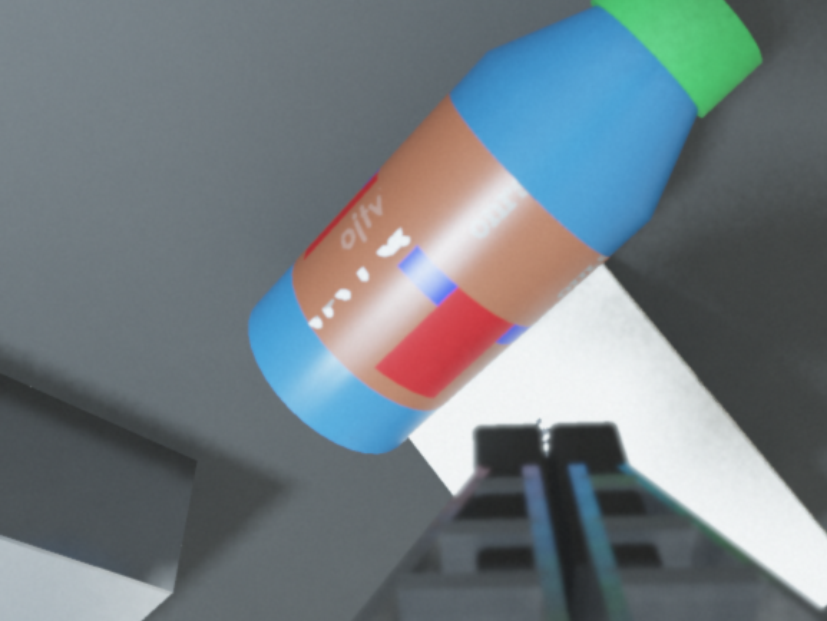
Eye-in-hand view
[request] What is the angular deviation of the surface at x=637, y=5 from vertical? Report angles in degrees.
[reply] 30°
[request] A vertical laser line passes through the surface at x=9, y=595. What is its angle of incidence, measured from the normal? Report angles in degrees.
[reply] 0°
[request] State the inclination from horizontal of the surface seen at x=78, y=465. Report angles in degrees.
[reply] 90°
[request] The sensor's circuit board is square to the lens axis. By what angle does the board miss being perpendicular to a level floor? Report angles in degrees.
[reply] 53°
